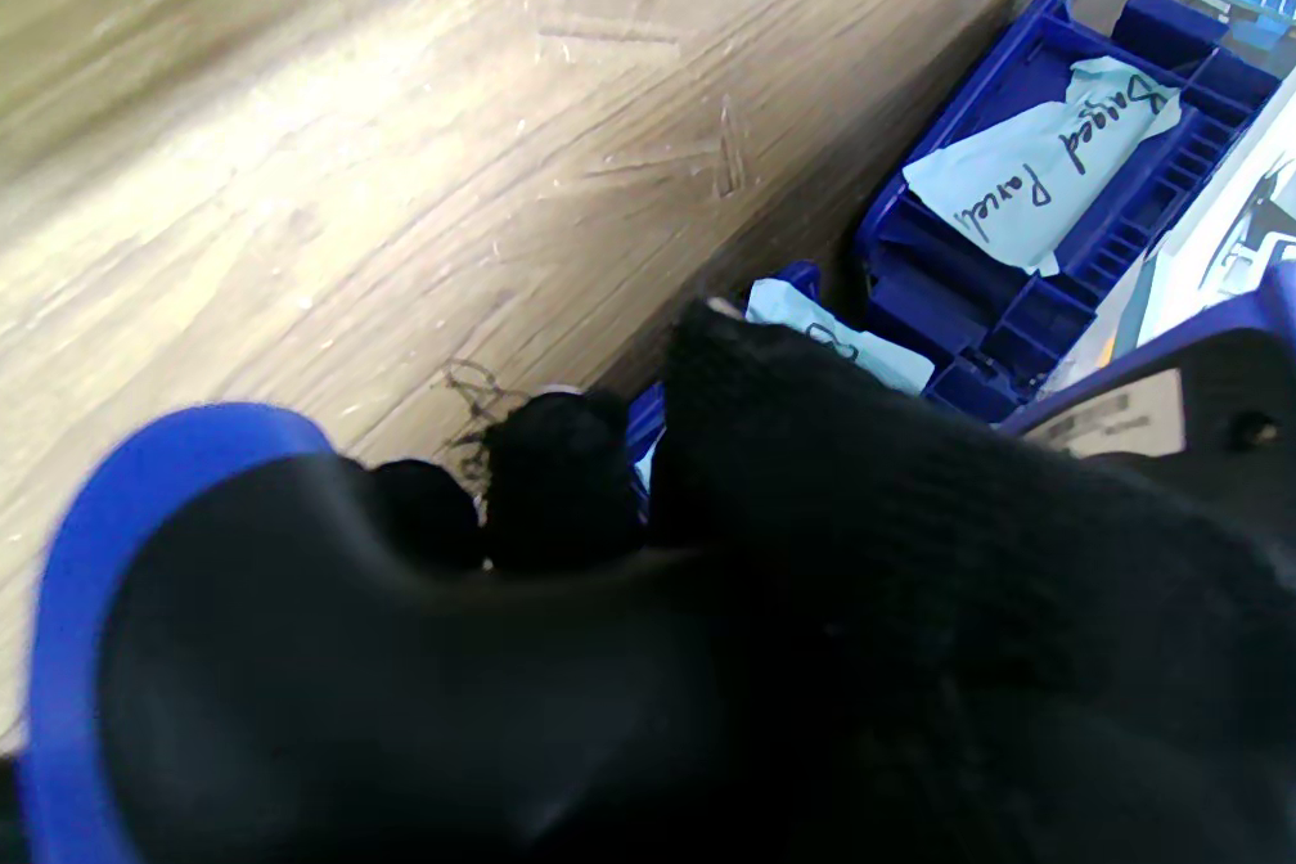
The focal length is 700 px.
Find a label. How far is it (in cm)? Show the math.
Location: (1040, 158)
Edge pixels: (966, 238), (1111, 57)
Apparent size = √((1111 − 966)² + (238 − 57)²) = 232 px
Physical size ≈ 13.0 cm
Depth = focal length × physical size ÷ apparent size = 700 × 13.0 ÷ 232 = 39.2 cm
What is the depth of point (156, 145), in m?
0.13
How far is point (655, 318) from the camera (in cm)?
31.3
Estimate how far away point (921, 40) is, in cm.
33.7
